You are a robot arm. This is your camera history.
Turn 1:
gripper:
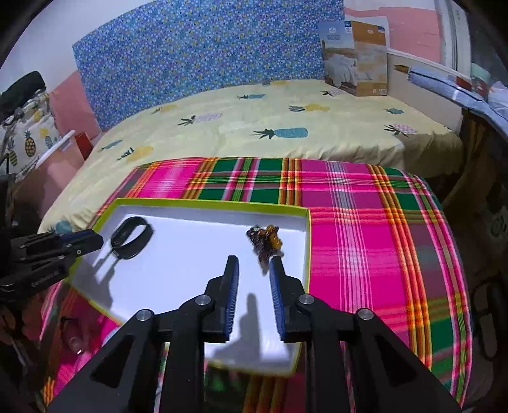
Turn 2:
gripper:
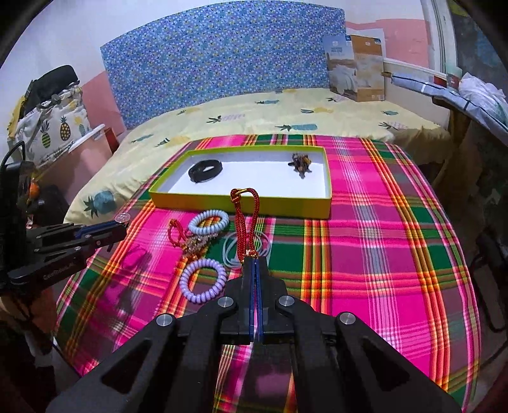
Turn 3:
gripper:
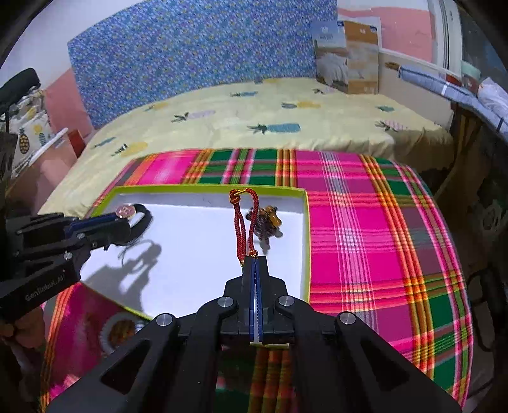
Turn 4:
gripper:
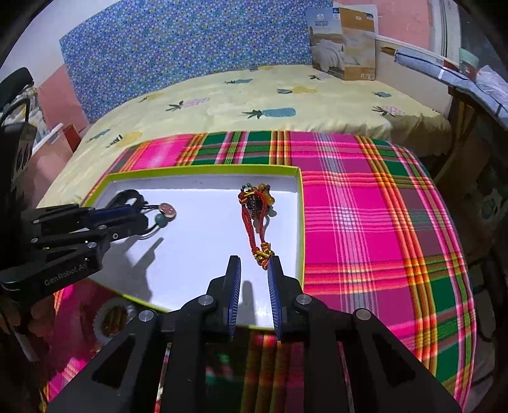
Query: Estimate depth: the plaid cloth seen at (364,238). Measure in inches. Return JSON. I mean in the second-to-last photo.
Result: {"estimate_in": 7.3}
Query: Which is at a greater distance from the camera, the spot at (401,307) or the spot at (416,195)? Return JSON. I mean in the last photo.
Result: {"estimate": "spot at (416,195)"}
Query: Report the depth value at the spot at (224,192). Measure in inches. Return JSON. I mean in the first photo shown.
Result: {"estimate_in": 10.7}
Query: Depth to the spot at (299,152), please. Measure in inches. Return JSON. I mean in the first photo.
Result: {"estimate_in": 18.2}
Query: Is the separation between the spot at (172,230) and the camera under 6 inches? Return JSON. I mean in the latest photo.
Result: {"estimate": false}
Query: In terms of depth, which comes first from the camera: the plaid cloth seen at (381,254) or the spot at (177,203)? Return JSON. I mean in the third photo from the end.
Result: {"estimate": "plaid cloth seen at (381,254)"}
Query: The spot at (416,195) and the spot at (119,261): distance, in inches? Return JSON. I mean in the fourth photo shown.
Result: {"estimate_in": 14.5}
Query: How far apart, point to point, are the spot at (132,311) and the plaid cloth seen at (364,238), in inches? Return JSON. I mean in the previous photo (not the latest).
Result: {"estimate_in": 9.1}
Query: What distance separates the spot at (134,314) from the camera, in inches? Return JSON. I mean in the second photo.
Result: {"estimate_in": 6.7}
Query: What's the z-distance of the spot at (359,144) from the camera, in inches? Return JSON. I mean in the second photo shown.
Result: {"estimate_in": 14.9}
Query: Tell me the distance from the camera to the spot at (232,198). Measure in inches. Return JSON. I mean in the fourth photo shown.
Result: {"estimate_in": 8.5}
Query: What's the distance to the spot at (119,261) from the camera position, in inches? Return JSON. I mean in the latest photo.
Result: {"estimate_in": 6.8}
